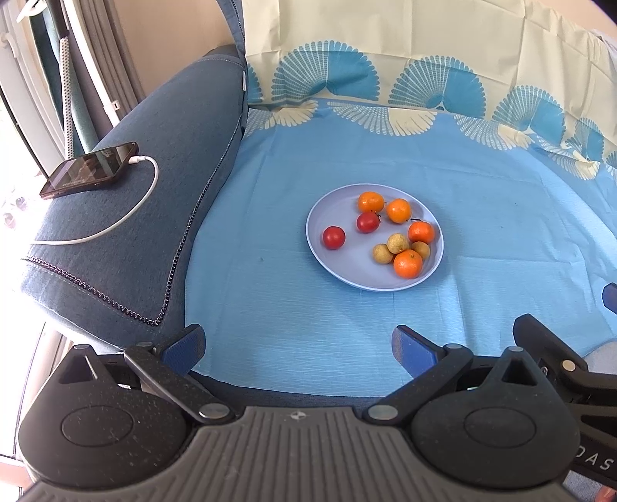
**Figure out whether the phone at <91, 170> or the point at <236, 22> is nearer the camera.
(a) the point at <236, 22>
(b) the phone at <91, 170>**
b

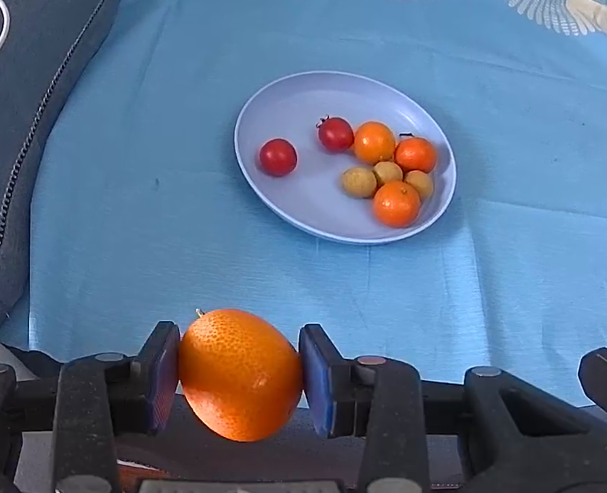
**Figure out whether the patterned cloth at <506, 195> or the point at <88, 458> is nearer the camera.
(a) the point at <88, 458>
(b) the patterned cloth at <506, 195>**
a

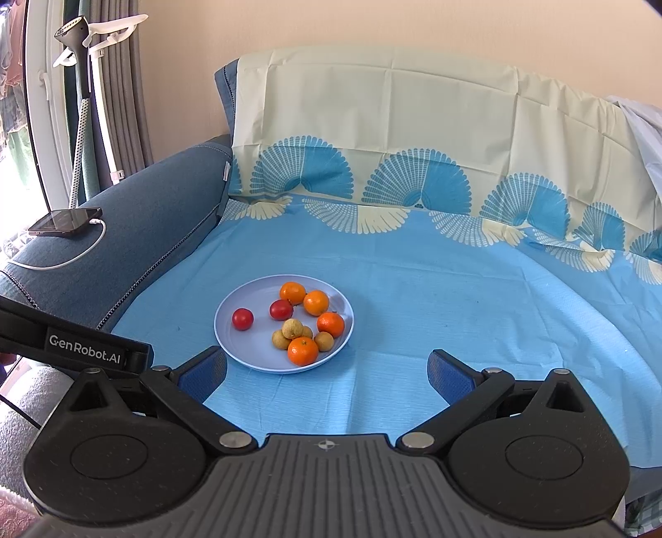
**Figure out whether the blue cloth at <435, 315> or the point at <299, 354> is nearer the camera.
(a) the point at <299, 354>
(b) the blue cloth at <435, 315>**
a

